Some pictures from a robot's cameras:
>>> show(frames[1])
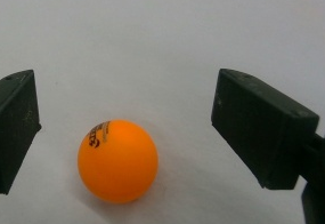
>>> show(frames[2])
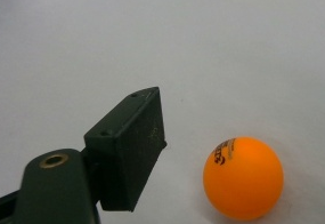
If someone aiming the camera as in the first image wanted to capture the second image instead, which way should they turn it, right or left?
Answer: Left
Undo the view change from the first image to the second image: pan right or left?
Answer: Right
